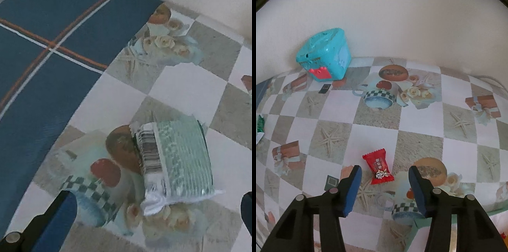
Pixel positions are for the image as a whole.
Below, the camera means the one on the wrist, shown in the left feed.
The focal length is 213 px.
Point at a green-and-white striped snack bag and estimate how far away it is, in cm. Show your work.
Pixel: (176, 165)
Edges: (158, 121), (181, 203)
Apparent span = √((181 − 158)² + (203 − 121)²) = 85 px
Physical span ≈ 6.4 cm
Distance from the camera = focal length × physical span ÷ apparent span = 213 × 6.4 ÷ 85 = 16.0 cm
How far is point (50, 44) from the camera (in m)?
0.208
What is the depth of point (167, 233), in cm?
15.9
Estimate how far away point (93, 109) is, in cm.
18.7
